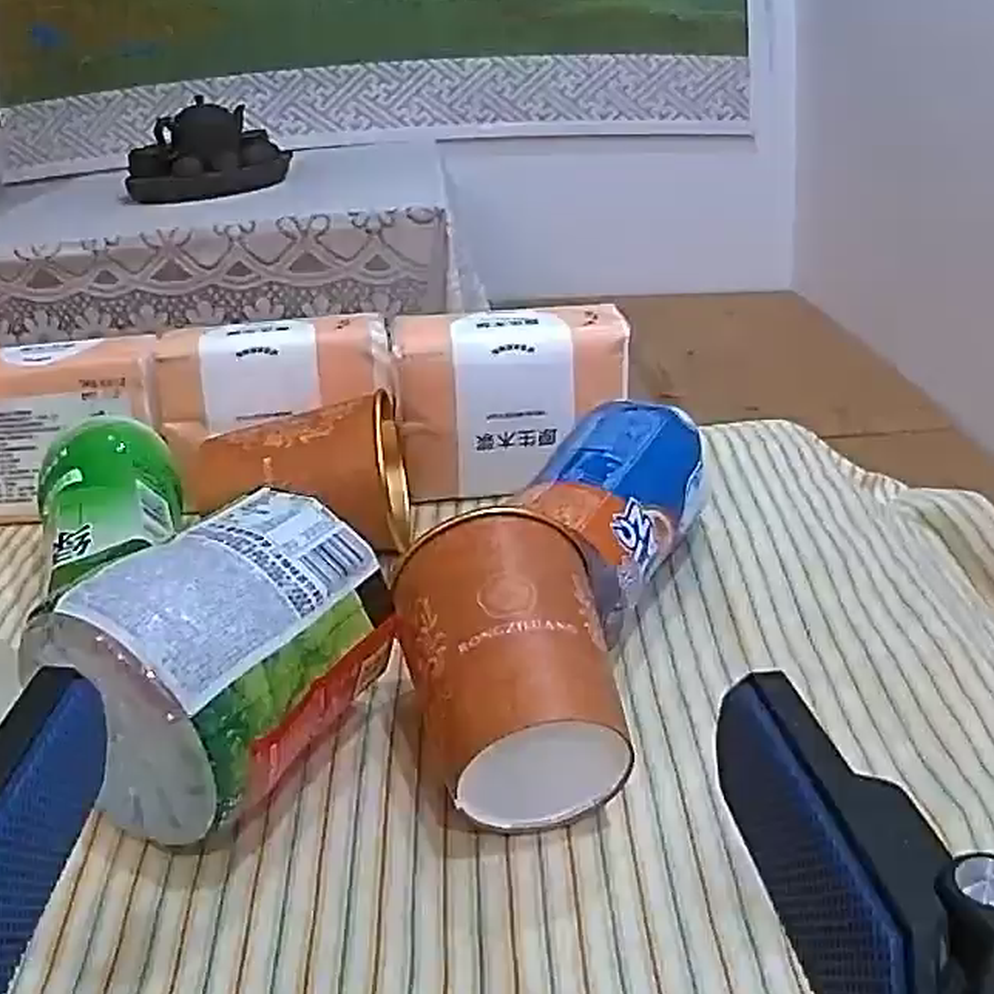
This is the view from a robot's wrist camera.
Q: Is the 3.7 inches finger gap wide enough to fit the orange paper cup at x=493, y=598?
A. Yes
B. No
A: A.
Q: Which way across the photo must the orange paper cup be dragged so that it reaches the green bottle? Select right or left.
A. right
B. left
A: B.
